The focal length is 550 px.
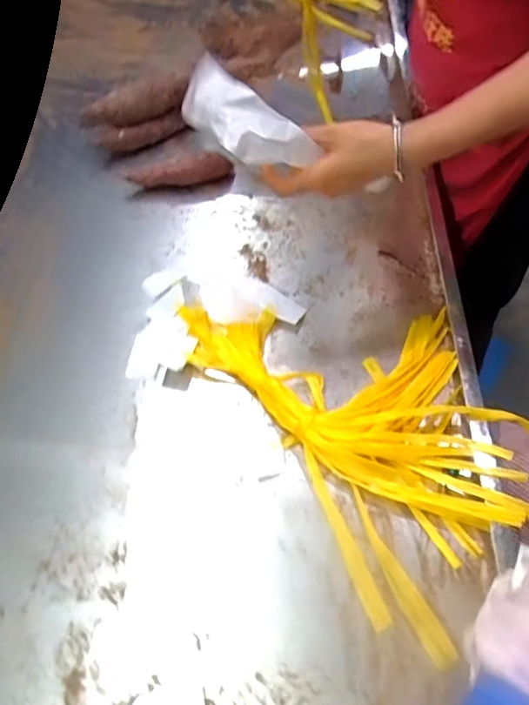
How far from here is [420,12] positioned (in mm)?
732

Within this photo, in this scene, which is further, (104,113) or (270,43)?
(270,43)

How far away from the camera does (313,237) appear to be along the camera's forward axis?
0.775 metres

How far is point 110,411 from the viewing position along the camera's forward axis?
2.183 feet

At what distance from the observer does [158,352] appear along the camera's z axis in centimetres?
69.0

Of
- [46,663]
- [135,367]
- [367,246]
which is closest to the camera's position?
[46,663]

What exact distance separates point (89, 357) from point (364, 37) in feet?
2.513

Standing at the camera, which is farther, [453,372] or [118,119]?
[118,119]

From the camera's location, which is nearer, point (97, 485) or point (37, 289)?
point (97, 485)

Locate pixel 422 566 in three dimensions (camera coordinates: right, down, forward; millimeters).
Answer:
(157, 212, 545)

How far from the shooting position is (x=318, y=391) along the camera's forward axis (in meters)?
0.646

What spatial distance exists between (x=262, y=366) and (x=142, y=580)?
26.8cm

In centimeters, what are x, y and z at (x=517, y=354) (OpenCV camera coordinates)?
(69.9, 0.6, 151.8)

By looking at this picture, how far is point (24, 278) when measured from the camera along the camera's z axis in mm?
767

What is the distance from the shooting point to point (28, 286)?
29.85 inches

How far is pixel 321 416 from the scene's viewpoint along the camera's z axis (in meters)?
0.604

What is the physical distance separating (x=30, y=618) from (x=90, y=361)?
29.7cm

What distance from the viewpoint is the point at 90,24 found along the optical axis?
41.80 inches

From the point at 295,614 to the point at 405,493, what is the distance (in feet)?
0.536

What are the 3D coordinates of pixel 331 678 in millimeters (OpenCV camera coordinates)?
(63, 303, 510)

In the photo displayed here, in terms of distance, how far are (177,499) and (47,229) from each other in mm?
451

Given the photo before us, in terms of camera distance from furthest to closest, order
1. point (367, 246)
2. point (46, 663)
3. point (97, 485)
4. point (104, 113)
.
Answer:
point (104, 113)
point (367, 246)
point (97, 485)
point (46, 663)

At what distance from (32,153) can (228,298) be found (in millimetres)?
467
